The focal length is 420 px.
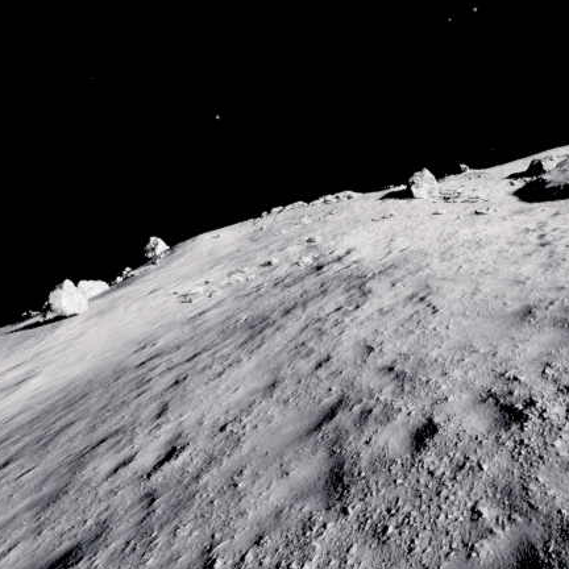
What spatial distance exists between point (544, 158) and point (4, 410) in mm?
50497

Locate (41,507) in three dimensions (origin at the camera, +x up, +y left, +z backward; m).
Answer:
(-3.73, 4.07, -8.23)

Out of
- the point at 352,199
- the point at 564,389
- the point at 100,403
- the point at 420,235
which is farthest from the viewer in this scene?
the point at 352,199

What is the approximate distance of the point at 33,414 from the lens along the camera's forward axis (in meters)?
15.2

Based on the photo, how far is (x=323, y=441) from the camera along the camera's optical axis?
6067 mm

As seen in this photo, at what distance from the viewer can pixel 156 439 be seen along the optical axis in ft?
29.5

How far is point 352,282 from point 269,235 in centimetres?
2991

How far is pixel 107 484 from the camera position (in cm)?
800

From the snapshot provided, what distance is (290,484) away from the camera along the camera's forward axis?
5466mm

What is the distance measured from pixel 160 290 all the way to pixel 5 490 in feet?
73.2

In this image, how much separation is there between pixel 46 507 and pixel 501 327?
27.7ft

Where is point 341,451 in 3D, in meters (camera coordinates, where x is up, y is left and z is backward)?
(-2.09, -0.77, -5.64)

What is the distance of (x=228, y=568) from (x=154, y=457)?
159 inches

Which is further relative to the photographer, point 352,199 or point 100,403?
point 352,199

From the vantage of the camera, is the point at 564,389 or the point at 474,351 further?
the point at 474,351

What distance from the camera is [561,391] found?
4773mm

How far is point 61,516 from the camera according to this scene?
7.57 m

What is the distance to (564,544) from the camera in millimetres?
3031

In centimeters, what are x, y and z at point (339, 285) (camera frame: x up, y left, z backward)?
(4, -224, -1671)

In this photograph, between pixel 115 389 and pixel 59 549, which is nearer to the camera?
pixel 59 549

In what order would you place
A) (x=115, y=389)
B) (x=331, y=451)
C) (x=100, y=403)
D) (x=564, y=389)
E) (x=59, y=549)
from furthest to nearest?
(x=115, y=389), (x=100, y=403), (x=59, y=549), (x=331, y=451), (x=564, y=389)

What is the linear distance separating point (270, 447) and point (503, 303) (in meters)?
5.53

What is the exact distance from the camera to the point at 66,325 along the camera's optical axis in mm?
29150
